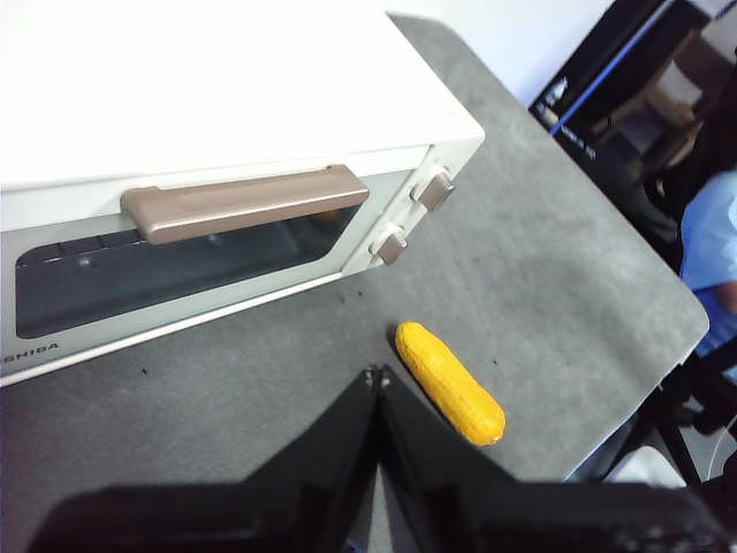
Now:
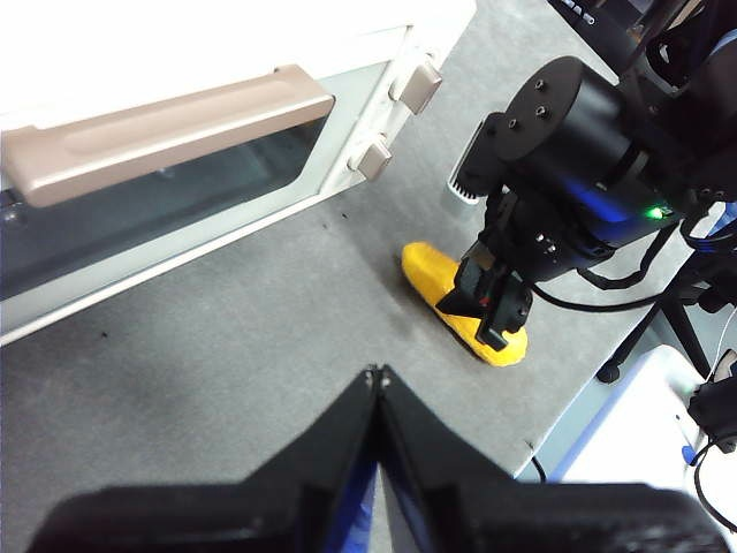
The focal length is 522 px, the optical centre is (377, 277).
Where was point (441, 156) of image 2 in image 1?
[449, 252]
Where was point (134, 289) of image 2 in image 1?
[175, 335]
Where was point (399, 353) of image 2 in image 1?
hidden
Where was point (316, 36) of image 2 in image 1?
[361, 145]
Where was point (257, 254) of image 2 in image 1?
[281, 318]
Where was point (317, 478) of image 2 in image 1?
on the gripper
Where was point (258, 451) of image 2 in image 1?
hidden
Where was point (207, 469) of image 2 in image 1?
hidden
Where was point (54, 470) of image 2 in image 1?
[86, 484]
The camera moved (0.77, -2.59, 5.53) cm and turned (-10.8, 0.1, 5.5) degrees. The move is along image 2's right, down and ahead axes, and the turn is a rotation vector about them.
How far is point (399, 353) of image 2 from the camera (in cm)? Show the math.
Same point in image 1: hidden, so can't triangulate
Depth by eye ≈ 42.3 cm
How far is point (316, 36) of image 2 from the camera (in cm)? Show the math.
Same point in image 1: (361, 145)
Lens distortion: small
With the camera's turn undone = (361, 145) rotated by (10.8, -0.1, -5.5) degrees = (341, 36)
Parallax in x = 341 - 316 = 25 px
Pixels from centre = 341 - 377 = -36 px
Depth = (focal length × move right - pixels from centre × move ahead) / parallax = (522 × 0.77 - (-36) × 5.53) / 25 = (401.94 - (-199.08)) / 25 = 601.02 / 25 = 24.0 cm
